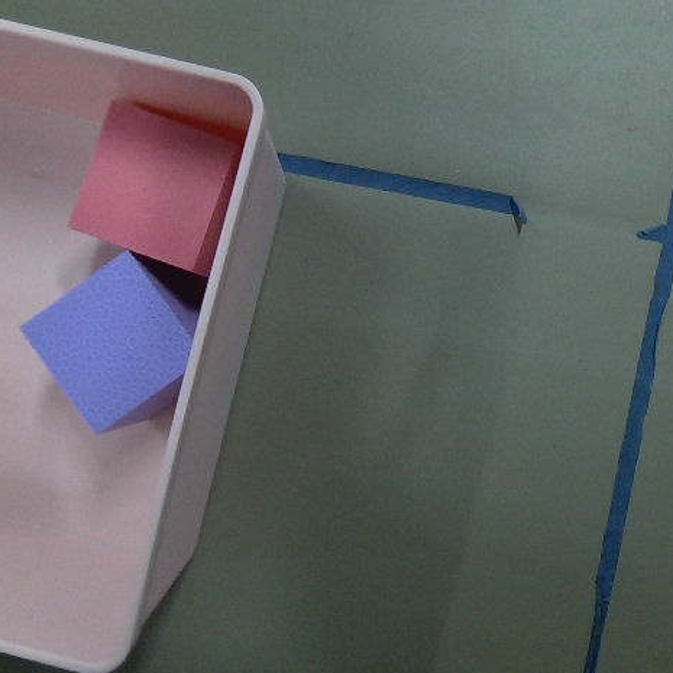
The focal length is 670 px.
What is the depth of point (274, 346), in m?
0.364
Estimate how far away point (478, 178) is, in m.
0.363
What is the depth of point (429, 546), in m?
0.363
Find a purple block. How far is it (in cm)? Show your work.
Position in the image: (113, 340)
Edges: (64, 388), (183, 302)
Apparent size = sqrt((183 - 64)**2 + (388 - 302)**2) = 147 px
True size ~ 6.4 cm
Distance = focal length * true size / apparent size = 670 * 6.4 / 147 = 29.2 cm
